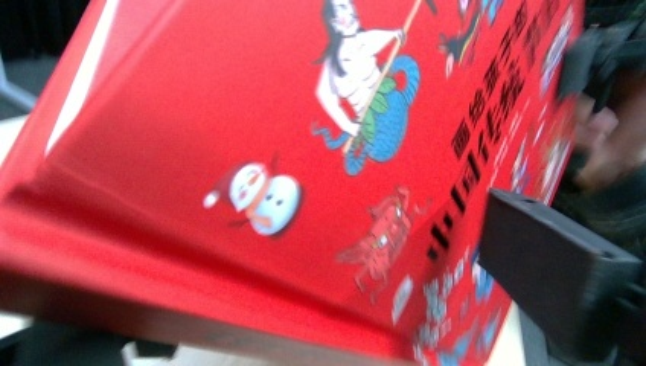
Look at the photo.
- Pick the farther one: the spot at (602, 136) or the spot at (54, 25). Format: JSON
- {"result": "spot at (54, 25)"}
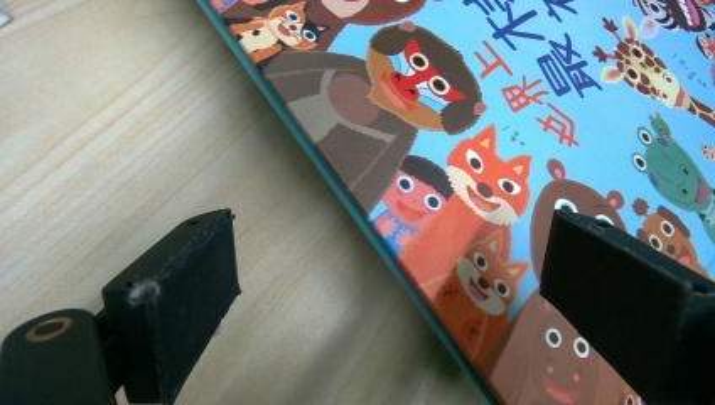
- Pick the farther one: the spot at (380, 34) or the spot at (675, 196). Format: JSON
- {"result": "spot at (675, 196)"}
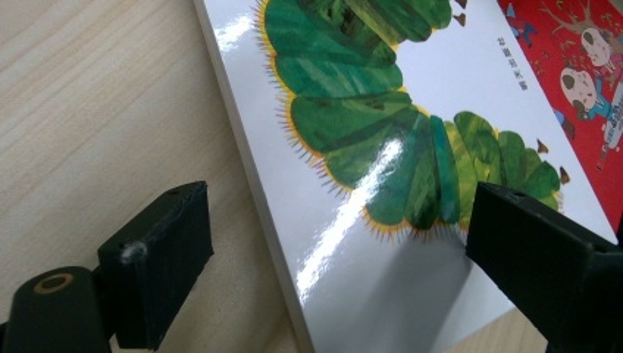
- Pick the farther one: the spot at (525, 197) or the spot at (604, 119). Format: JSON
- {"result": "spot at (604, 119)"}
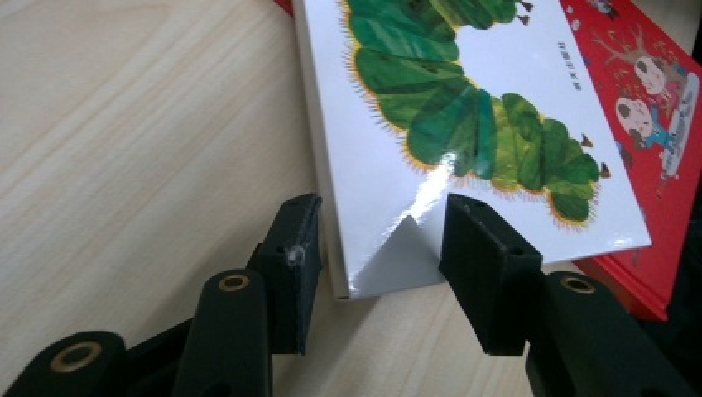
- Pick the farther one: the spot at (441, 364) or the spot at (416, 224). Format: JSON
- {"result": "spot at (441, 364)"}
